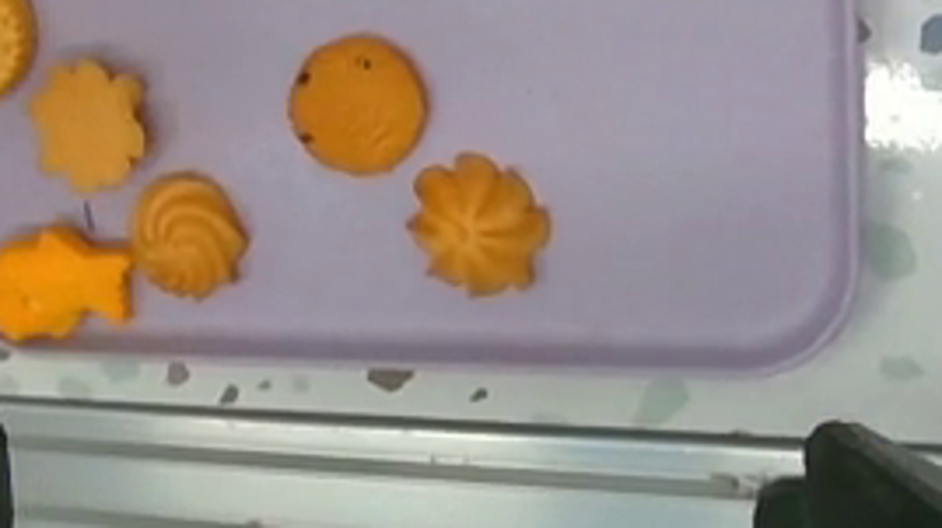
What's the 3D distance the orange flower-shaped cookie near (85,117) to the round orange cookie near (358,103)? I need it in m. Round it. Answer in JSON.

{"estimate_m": 0.09}

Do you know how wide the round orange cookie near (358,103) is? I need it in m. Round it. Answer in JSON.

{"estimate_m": 0.04}

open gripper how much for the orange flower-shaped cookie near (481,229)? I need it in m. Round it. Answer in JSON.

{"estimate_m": 0.04}

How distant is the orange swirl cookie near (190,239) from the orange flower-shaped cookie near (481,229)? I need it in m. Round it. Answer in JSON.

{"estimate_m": 0.10}

